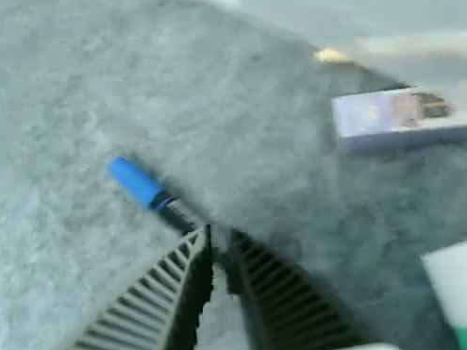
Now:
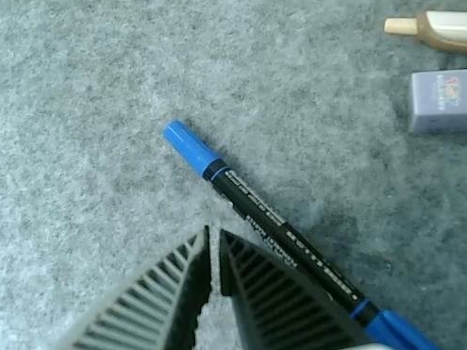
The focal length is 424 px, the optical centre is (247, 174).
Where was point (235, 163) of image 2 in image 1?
[180, 193]
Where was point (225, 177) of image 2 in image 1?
[171, 208]
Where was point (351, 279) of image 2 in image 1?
hidden
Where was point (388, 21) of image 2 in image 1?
[320, 48]
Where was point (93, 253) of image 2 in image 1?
[48, 292]
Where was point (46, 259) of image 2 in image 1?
[1, 303]
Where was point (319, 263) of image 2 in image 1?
hidden
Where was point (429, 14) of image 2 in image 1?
[356, 40]
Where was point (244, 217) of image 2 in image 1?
hidden
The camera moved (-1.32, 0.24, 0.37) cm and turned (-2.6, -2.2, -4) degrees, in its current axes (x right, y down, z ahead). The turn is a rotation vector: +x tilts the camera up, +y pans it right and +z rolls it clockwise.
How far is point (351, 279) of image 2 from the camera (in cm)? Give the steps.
Same point in image 1: hidden, so can't triangulate
Estimated depth ≈ 14.3 cm
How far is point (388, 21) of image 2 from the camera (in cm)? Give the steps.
Same point in image 1: (320, 48)
Lens distortion: small
Without the rotation = (320, 48) rotated by (2.6, 2.2, 4) degrees = (348, 32)
Disparity in x = 348 - 388 = -40 px
Pixels from centre = 348 - 247 = 101 px
Depth = (focal length · move right - pixels from centre · move ahead) / disparity = (424 · (-1.32) - 101 · 0.37) / (-40) = (-559.68 - 37.37) / (-40) = -597.05 / (-40) = 14.9 cm
